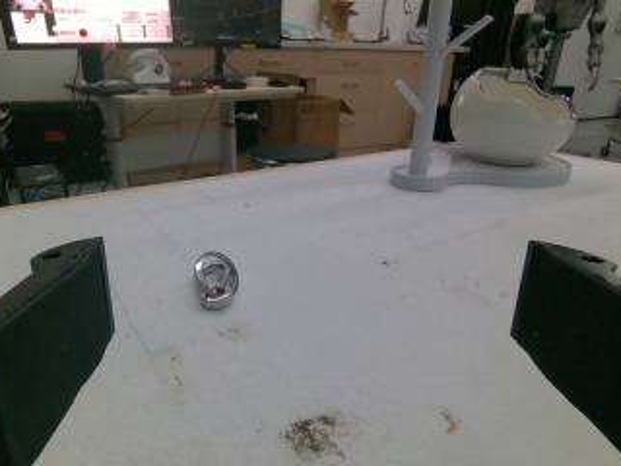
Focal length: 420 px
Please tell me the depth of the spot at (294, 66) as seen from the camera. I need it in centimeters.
268.6 centimeters.
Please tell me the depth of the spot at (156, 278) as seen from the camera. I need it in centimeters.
26.3 centimeters.
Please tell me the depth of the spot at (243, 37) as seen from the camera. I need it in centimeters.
188.3 centimeters.
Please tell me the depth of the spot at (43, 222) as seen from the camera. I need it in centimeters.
33.4 centimeters.
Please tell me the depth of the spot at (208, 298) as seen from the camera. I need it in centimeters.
24.1 centimeters.
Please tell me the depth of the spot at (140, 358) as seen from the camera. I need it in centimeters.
19.4 centimeters.
